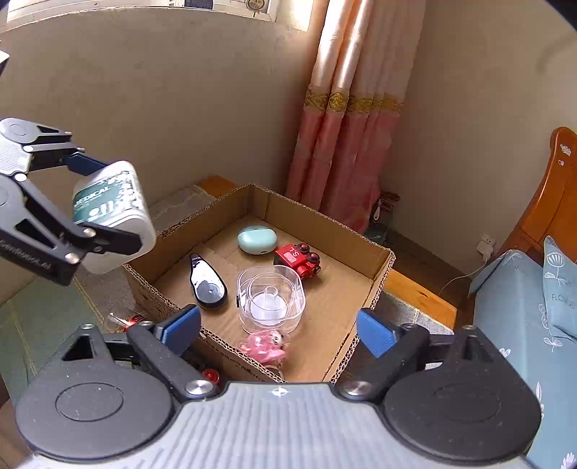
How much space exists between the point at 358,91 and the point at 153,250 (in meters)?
0.63

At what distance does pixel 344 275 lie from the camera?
395 mm

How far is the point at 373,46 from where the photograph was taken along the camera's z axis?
1.709 feet

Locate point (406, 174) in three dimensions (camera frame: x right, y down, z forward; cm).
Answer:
(63.6, -36.1, 119.6)

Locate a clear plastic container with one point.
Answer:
(271, 299)

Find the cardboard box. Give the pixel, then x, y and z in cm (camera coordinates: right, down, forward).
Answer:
(325, 220), at (6.8, -4.0, 39.3)

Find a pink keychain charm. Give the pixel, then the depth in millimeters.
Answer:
(265, 345), 269 millimeters

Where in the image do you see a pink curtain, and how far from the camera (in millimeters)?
(343, 152), 731 millimeters

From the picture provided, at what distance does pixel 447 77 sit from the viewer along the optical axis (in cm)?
83.2

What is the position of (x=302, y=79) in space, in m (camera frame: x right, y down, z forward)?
(0.065, -0.462, 0.635)

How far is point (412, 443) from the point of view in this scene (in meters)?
0.04

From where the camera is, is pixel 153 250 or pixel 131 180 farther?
pixel 153 250

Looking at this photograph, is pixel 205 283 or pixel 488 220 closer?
pixel 205 283

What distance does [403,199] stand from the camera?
1272 millimetres

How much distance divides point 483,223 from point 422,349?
1.38 metres

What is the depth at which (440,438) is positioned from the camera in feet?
0.11

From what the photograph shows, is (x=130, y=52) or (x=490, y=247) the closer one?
(x=130, y=52)

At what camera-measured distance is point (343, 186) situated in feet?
2.75

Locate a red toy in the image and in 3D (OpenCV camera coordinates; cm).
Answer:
(298,260), at (2.5, 1.7, 35.7)

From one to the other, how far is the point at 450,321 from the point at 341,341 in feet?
0.72

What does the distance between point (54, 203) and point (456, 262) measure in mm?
1612

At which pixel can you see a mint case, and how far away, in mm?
(257, 239), 384 mm

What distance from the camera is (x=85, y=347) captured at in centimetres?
7.1
